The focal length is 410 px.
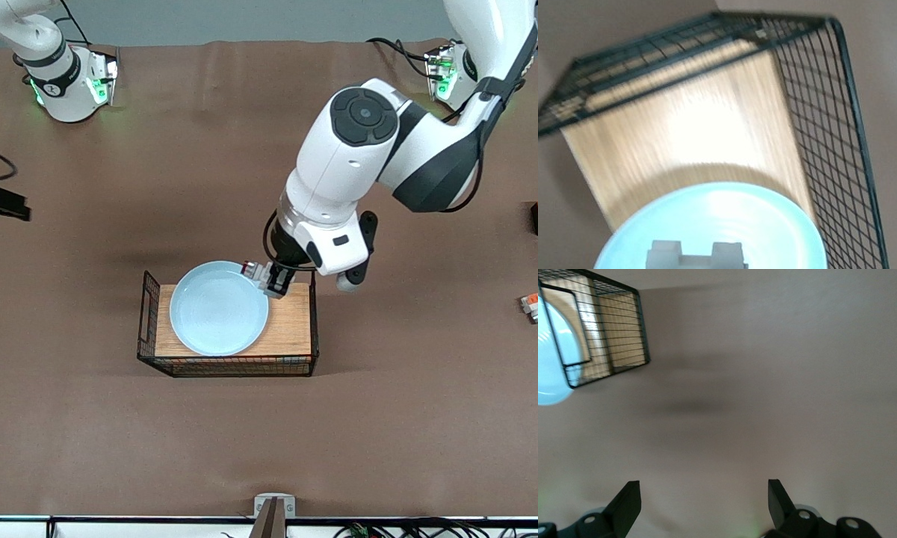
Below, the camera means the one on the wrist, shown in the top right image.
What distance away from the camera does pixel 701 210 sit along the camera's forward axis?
0.296m

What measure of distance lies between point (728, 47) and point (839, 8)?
0.234 m

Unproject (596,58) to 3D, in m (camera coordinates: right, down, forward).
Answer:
(-0.118, -0.074, 0.411)

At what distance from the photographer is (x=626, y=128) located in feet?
0.928

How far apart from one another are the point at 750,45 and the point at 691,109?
64 millimetres

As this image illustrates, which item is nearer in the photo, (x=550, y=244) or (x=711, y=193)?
(x=711, y=193)

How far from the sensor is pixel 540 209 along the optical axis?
0.441 m

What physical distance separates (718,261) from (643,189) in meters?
0.167

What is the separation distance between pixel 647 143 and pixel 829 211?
31.8cm

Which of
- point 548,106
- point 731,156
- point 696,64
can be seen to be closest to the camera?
point 548,106

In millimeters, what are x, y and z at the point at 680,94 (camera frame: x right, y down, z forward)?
(-25, -26, 285)

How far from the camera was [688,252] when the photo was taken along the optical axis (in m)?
0.305

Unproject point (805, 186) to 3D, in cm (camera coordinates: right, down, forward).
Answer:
(7.0, 4.1, 32.3)

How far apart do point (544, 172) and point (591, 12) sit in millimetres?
171

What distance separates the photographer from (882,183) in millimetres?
529

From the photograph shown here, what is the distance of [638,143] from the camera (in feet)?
0.942

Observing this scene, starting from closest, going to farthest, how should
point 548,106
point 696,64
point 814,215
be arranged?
1. point 548,106
2. point 696,64
3. point 814,215

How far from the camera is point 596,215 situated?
456mm

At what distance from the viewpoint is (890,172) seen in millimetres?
527

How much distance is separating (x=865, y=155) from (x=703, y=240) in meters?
0.142

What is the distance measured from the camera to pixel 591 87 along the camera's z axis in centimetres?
25.2

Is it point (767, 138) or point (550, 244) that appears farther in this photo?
point (550, 244)

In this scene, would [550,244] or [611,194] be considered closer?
[611,194]
